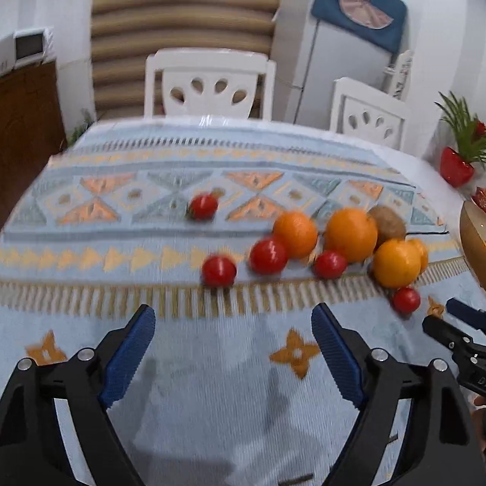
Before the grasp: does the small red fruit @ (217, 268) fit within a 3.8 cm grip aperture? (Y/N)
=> Y
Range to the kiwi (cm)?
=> 22.8
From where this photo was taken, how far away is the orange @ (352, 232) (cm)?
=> 20.8
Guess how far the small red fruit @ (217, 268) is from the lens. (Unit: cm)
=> 18.5
